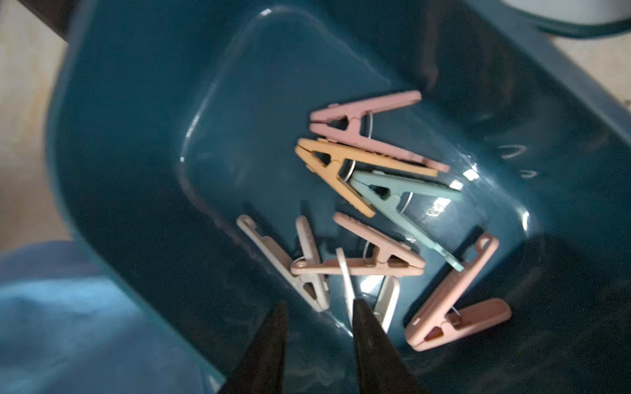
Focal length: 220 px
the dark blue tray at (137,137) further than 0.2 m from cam No.
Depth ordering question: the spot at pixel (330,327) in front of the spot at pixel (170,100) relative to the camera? No.
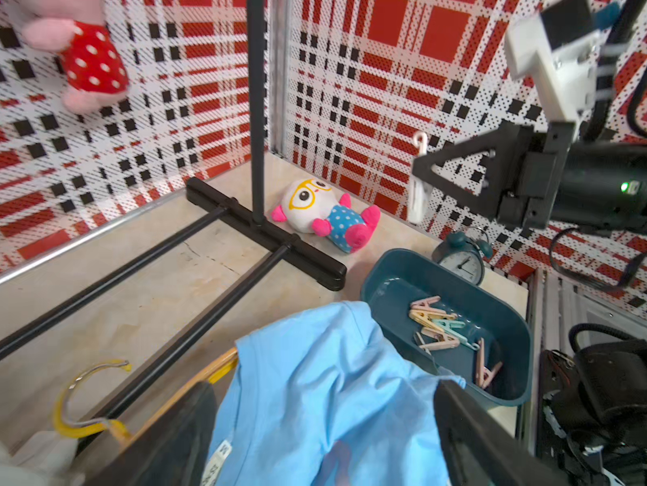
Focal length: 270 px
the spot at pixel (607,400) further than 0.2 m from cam Yes.
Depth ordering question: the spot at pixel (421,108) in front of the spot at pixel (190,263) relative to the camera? No.
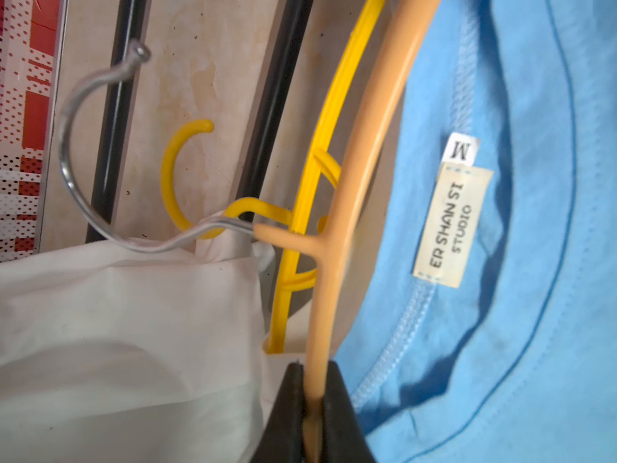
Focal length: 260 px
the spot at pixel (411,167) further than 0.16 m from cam No.
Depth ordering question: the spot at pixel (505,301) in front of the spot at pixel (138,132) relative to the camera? Yes.
